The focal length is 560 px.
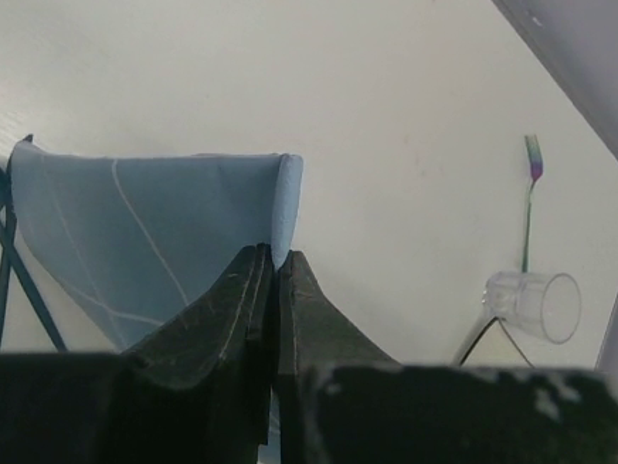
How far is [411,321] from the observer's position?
0.652 meters

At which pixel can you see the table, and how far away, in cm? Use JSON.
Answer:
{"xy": [190, 20], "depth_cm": 48.2}

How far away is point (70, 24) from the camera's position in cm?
42.6

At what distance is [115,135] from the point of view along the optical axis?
0.452 m

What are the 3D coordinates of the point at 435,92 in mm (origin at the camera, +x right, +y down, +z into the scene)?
(152, -167, 659)

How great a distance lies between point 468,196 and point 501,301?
0.448 feet

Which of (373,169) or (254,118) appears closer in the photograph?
(254,118)

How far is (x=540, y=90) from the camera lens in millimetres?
776

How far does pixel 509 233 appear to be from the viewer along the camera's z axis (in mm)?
748

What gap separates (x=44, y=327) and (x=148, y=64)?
230 mm

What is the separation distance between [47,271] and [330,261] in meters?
0.274

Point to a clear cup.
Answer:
[536,304]

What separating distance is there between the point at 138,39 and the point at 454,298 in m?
0.467

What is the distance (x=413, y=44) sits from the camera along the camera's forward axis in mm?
636

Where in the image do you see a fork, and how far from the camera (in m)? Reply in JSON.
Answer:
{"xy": [529, 205], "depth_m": 0.770}

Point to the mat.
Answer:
[146,226]

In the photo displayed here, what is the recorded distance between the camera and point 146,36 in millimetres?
461

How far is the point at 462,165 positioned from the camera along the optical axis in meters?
0.690

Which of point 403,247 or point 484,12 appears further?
point 484,12

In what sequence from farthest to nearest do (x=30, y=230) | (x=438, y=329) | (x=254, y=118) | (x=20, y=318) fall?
(x=438, y=329) > (x=254, y=118) > (x=20, y=318) > (x=30, y=230)

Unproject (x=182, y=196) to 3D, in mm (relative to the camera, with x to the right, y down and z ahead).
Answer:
(-42, -12, 184)
